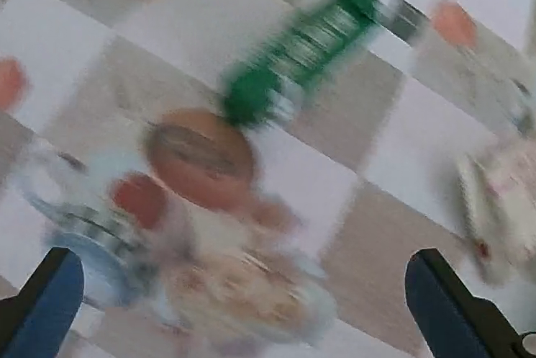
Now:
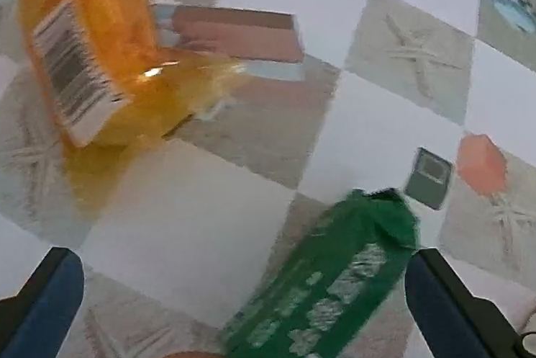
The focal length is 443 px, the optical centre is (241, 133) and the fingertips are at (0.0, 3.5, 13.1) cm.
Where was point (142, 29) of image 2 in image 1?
out of view
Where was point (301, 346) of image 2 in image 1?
[277, 67]
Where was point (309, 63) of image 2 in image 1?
out of view
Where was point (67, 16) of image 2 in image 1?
out of view
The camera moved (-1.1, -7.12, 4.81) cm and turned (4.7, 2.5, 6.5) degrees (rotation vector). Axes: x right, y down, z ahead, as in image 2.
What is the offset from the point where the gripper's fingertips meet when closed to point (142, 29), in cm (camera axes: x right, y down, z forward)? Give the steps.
Match in image 1: out of view, so can't triangulate
Depth by eye ~ 14.6 cm
Right of the camera ~ -3.4 cm
Down from the camera ~ -3.6 cm
Offset = (right, down, depth) - fingertips = (-3.4, -3.6, 14.6) - (0.0, 3.5, 13.1) = (-3.4, -7.1, 1.5) cm
Would the fingertips close on that exact spot? no
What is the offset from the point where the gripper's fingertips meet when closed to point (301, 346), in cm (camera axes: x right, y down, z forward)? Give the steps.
Match in image 1: (277, 67)
Lens distortion: too large to triangulate
Depth by eye ~ 11.5 cm
Right of the camera ~ 1.7 cm
Down from the camera ~ 6.0 cm
Offset = (right, down, depth) - fingertips = (1.7, 6.0, 11.5) - (0.0, 3.5, 13.1) = (1.7, 2.5, -1.6) cm
Would the fingertips close on that exact spot? no
